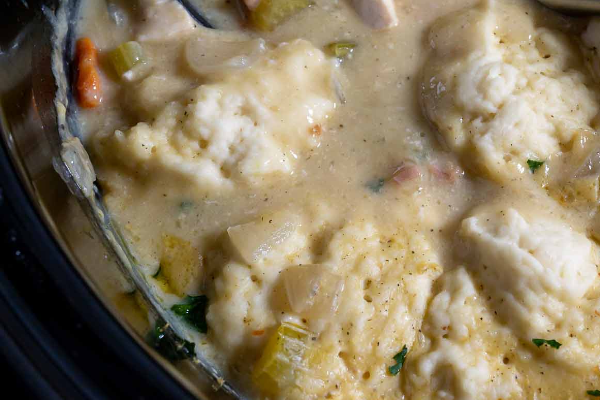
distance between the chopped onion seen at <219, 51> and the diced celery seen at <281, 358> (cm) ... 11.0
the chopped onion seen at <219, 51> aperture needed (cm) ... 1.3
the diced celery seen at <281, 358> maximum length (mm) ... 21
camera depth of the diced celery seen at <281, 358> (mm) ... 454
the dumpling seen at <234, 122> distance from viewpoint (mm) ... 490
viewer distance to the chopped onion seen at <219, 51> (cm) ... 51.4
